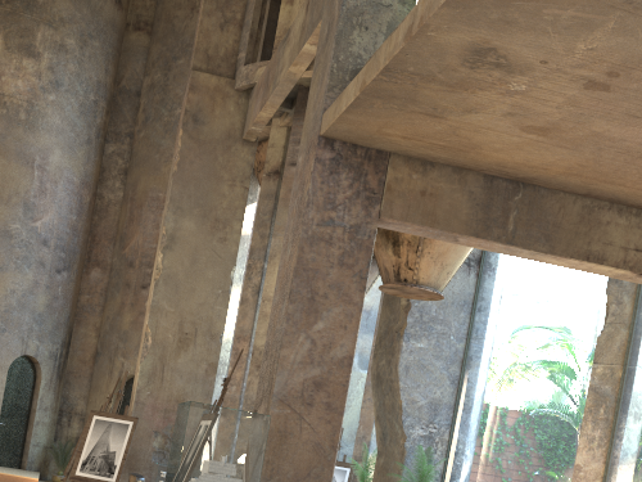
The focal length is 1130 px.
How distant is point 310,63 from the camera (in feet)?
43.5

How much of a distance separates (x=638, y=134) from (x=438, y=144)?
61.2 inches

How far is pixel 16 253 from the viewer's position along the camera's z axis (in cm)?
2206

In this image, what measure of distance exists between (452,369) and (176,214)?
14.6 ft

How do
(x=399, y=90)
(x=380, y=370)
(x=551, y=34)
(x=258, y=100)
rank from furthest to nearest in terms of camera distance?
(x=380, y=370)
(x=258, y=100)
(x=399, y=90)
(x=551, y=34)

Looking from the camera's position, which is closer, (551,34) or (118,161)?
(551,34)

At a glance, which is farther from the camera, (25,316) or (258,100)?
(25,316)

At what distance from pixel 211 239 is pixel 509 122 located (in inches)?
326

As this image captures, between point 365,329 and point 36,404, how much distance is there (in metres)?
7.42

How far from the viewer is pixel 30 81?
22563mm

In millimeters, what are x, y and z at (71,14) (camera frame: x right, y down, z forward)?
(-4927, -4358, 23243)

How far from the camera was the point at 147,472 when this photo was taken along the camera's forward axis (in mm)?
15391

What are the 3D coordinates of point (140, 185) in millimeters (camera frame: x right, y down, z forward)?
(-3733, -1128, 23872)

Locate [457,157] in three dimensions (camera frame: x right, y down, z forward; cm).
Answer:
(107, -63, 937)

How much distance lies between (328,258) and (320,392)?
107cm

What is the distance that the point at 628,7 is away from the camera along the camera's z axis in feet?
21.0

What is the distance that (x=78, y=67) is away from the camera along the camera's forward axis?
2336 centimetres

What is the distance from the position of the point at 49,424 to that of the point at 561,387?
16139 mm

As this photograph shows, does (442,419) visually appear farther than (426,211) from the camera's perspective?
Yes

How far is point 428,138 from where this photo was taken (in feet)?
29.6

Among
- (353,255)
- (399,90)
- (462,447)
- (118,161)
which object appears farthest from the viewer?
(462,447)

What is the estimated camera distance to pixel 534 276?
67.1 feet

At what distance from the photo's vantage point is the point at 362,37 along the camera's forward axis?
9617 mm
